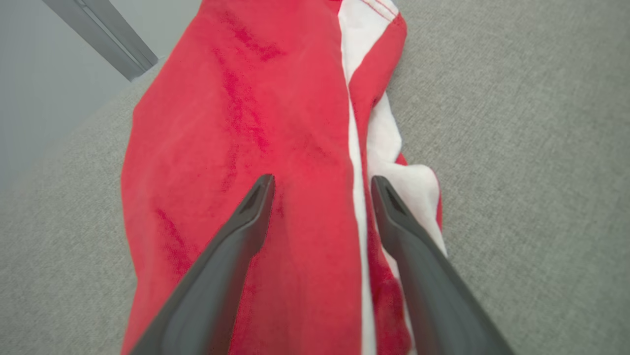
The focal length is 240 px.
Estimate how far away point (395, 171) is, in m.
0.109
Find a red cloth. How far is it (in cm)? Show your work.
Location: (236, 124)
Edges: (121, 177), (437, 177)
Span in the image = 437 - 121 = 316 px
Physical span ≈ 15.8 cm
Depth = focal length · physical span / span in the image = 240 · 15.8 / 316 = 12.0 cm
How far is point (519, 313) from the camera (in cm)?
9.9
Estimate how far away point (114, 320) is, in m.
0.123
